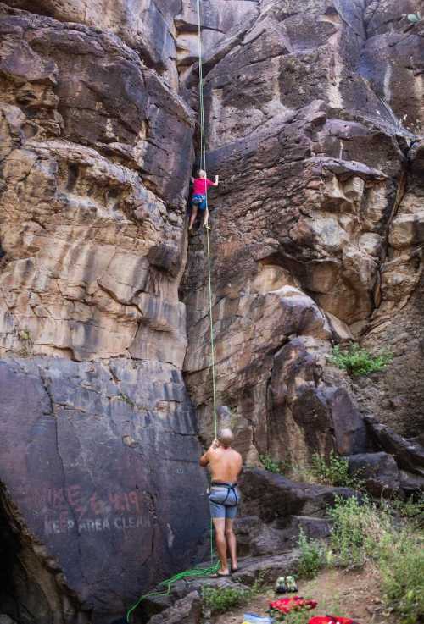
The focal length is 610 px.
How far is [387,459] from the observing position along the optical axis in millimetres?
7777

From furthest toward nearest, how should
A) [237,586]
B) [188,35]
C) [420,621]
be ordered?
[188,35], [237,586], [420,621]

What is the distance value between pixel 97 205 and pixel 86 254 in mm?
812

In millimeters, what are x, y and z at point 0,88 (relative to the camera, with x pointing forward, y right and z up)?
(9125, -3188, 3374)

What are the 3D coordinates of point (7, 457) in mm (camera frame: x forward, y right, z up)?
(7590, -2567, -1828)

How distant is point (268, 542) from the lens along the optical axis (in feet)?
23.2

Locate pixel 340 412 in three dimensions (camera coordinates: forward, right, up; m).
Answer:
(8.41, 1.78, -1.40)

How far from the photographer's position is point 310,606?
5.20 metres

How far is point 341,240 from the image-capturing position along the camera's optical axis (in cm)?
1003

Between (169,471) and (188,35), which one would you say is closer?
(169,471)

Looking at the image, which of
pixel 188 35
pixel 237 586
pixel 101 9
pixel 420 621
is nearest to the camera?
pixel 420 621

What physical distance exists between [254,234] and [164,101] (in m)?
2.80

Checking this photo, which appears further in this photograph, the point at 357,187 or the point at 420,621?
the point at 357,187

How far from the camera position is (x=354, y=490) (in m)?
7.51

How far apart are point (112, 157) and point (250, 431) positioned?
190 inches

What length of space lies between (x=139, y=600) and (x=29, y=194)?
5797mm

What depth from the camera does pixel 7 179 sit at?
883 cm

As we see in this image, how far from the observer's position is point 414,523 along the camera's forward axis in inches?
274

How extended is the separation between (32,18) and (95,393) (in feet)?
19.5

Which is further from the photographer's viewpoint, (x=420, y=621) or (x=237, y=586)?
(x=237, y=586)

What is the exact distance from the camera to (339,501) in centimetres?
717

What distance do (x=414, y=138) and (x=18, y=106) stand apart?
6.94 metres

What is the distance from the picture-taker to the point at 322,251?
32.5 feet
